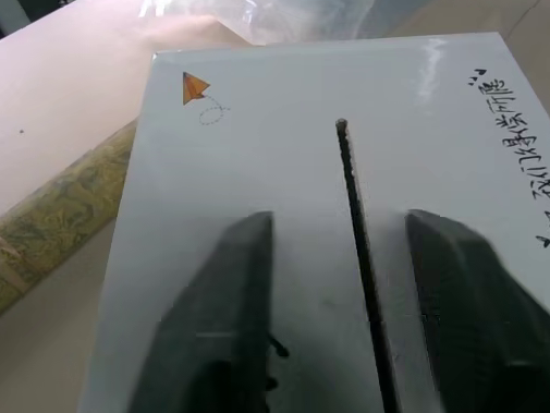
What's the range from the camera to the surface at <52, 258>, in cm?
About 24.7 centimeters.
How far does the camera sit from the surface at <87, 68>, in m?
About 0.347 meters.
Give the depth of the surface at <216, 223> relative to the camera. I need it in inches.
About 4.5 inches.
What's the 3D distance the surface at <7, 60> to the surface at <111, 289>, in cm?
About 34.0 centimeters.
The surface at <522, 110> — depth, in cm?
About 12.0 centimeters.
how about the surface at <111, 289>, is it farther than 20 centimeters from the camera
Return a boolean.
False
